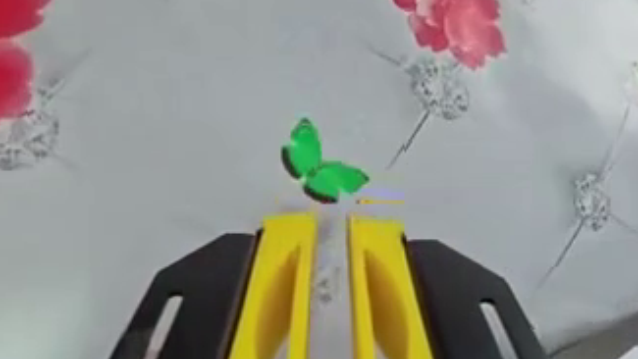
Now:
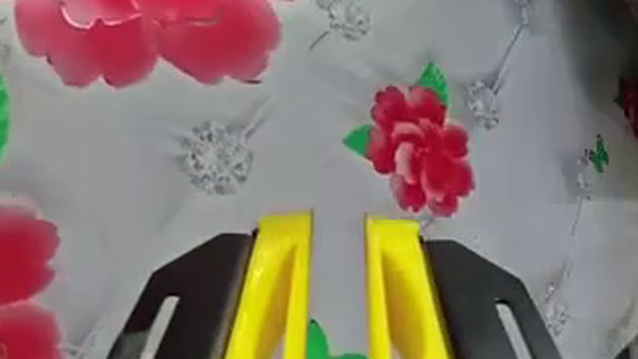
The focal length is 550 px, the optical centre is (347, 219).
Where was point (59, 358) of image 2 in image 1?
[27, 93]
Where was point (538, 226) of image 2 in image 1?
[576, 109]
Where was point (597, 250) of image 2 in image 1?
out of view
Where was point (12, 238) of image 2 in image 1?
out of view
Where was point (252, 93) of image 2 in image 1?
out of view
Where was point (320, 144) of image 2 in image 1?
out of view
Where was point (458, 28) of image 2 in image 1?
out of view
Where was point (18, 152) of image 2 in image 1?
out of view
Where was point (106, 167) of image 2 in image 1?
out of view
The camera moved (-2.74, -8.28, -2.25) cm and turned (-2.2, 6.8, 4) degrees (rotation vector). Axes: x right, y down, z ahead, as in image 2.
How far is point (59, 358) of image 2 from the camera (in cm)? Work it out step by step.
Same point in image 1: (27, 93)
Lens distortion: too large to triangulate
Depth by eye ≈ 16.3 cm
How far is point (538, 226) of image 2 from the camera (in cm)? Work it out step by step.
Same point in image 1: (576, 109)
Lens distortion: too large to triangulate
Depth by eye ≈ 31.7 cm
